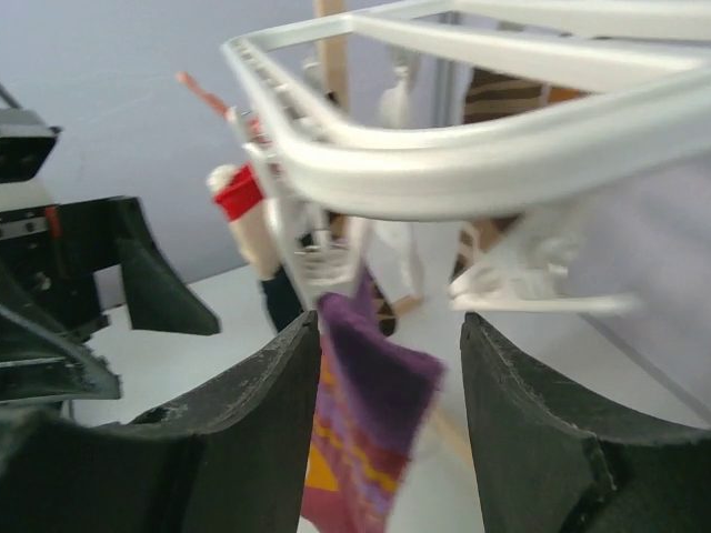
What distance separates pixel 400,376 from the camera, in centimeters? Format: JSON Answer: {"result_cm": 15.8}
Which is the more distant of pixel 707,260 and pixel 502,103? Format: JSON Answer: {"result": "pixel 707,260"}
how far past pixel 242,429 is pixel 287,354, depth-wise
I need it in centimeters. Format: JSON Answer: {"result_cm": 3.4}
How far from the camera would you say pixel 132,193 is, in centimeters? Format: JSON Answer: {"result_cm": 77.4}
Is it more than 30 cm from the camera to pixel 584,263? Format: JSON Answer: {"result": true}
